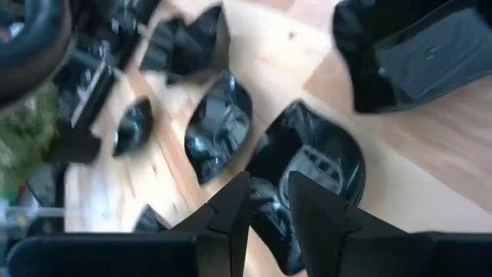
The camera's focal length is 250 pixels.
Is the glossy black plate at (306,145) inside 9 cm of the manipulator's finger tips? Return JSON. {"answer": true}
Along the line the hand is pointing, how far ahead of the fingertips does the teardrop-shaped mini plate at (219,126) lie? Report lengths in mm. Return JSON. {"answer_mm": 129}
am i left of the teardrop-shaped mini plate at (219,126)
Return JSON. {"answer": false}
